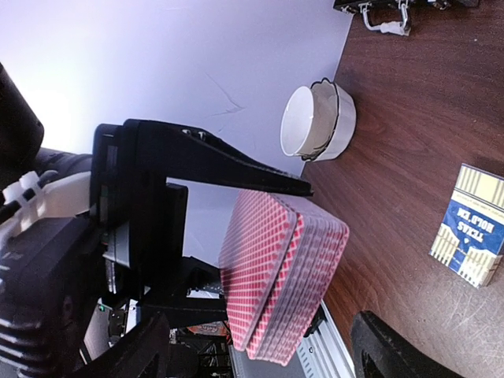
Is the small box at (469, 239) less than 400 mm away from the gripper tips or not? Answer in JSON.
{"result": true}
